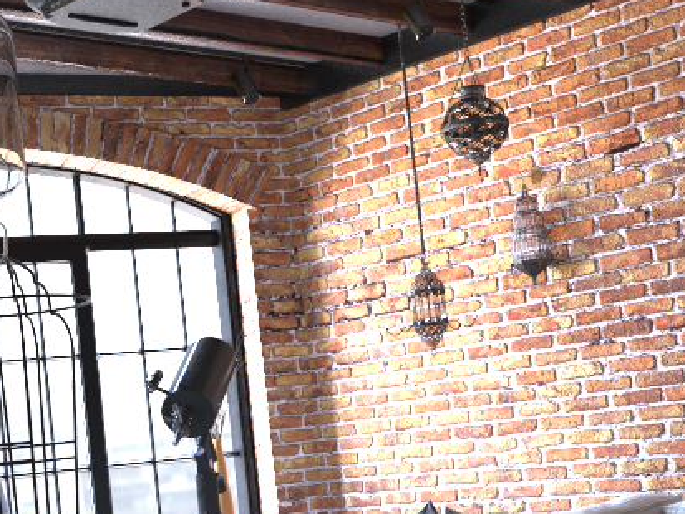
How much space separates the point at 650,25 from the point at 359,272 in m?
1.82

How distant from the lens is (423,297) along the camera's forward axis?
19.6ft

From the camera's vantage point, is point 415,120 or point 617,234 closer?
point 617,234

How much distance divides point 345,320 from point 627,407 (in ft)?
5.28

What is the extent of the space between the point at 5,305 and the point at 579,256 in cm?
3931

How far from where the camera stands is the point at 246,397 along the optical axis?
23.1 ft

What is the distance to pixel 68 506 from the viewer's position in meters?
43.1

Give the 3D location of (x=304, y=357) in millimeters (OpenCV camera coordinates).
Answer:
(-181, 477, 6969)

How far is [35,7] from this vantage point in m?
3.96

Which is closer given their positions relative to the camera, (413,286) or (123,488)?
(413,286)

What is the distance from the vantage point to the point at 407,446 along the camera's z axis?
21.3 feet

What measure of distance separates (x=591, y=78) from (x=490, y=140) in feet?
1.50

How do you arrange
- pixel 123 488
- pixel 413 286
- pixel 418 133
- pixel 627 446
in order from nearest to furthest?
pixel 627 446 < pixel 413 286 < pixel 418 133 < pixel 123 488

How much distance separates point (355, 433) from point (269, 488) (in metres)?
0.51

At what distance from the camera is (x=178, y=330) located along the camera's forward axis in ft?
146

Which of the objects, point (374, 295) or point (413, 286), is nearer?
point (413, 286)

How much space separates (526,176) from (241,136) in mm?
1585

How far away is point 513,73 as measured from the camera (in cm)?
609

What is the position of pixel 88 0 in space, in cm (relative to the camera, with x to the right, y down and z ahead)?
(-65, -65, 384)

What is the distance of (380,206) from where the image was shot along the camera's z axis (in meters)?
6.64

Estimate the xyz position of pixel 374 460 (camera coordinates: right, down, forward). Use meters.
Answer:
(0.14, 0.93, 6.65)

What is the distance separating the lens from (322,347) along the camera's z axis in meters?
6.90

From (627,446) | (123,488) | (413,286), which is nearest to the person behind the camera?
(627,446)
